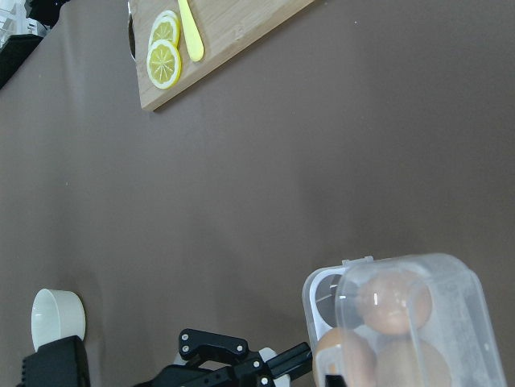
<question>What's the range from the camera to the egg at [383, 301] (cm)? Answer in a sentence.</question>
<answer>Relative to the camera, the egg at [383, 301] sits at a depth of 23.5 centimetres.</answer>
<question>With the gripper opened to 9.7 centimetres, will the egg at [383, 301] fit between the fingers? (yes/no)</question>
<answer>yes</answer>
